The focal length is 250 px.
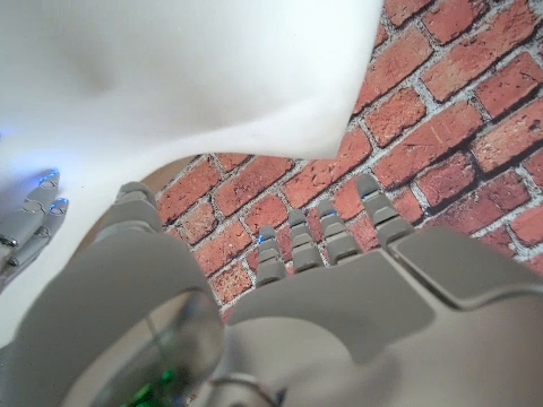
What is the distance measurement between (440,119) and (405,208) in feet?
0.491

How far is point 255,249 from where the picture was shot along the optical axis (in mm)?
526

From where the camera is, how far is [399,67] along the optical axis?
0.442 meters

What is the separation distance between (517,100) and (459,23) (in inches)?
5.78

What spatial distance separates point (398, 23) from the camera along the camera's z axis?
1.431 ft

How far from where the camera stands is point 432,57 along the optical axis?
0.430 meters

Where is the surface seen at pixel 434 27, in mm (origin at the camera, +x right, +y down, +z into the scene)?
(271, -268, 426)

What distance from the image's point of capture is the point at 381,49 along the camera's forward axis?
1.462 ft

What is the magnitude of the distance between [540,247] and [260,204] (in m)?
0.484

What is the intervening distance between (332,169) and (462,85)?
0.241 meters

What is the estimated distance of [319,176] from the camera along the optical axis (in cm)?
48.6

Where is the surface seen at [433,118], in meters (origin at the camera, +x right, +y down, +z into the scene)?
(0.278, -0.134, 0.437)

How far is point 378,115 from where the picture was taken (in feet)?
1.492

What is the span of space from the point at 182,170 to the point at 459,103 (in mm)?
530

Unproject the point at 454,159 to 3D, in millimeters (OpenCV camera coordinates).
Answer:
(312, -68, 435)

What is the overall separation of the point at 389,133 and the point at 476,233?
8.58 inches

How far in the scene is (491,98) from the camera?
41.6cm

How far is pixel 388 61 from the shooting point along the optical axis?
0.444m
